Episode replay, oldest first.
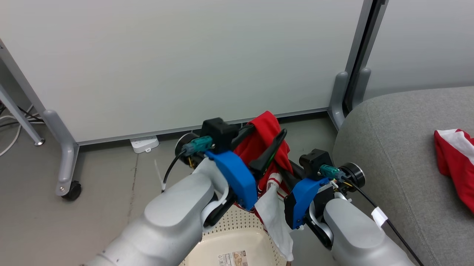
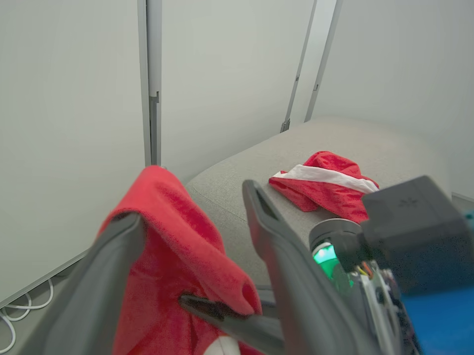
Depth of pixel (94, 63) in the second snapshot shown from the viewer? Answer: 490mm
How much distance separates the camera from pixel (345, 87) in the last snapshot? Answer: 1365mm
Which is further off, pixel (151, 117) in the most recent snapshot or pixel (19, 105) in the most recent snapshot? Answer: pixel (151, 117) in the most recent snapshot
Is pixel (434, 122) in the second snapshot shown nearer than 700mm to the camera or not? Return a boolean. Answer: false
